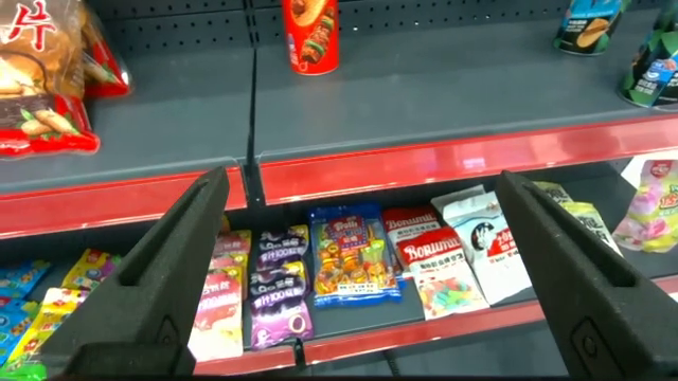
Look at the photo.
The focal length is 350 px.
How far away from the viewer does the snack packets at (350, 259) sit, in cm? Close to 68.1 centimeters.
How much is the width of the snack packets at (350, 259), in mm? It measures about 154 millimeters.
